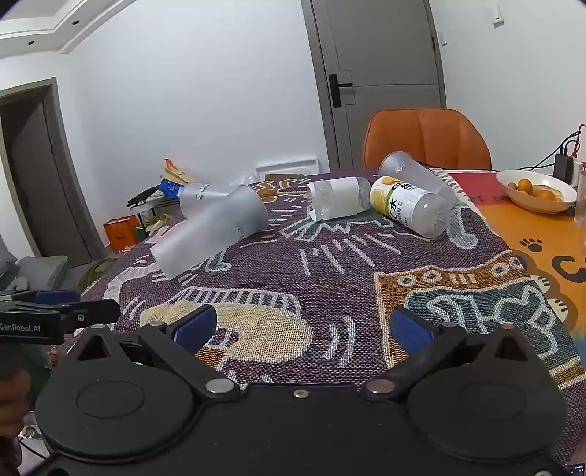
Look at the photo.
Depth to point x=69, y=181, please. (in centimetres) 195.2 cm
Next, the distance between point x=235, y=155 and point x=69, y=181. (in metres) 1.829 m
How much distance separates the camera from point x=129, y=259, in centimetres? 46.1 cm
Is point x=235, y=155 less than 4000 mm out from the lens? Yes
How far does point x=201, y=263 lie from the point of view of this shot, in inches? 15.9 in
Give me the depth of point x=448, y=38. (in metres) 1.136 m
